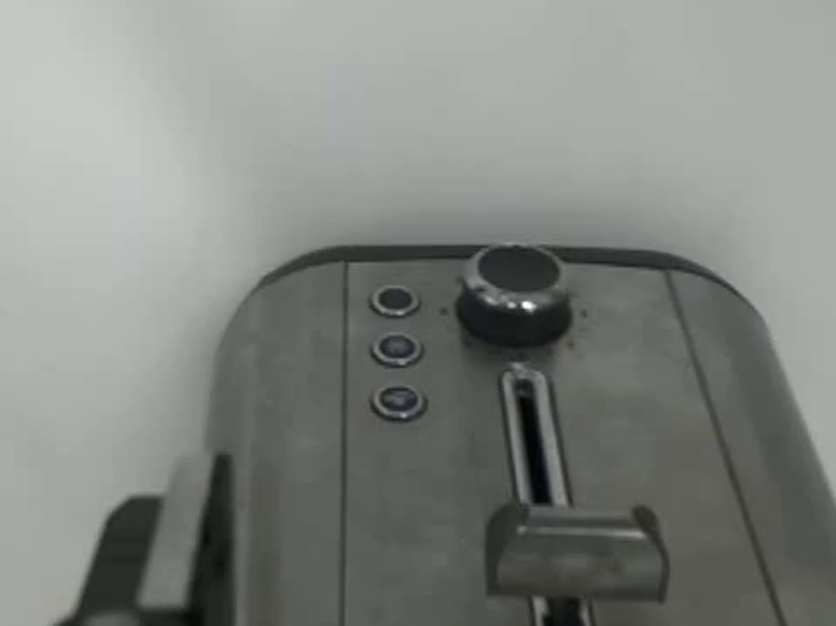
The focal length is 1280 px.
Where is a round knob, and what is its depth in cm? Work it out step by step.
Location: (517, 316)
Edge pixels: (461, 295), (568, 295)
Span in the image = 568 - 461 = 107 px
True span: about 2.3 cm
Depth = focal length * true span / span in the image = 1280 * 2.3 / 107 = 27.5 cm
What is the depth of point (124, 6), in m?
0.311
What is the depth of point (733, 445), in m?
0.260
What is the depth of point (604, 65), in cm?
31.3
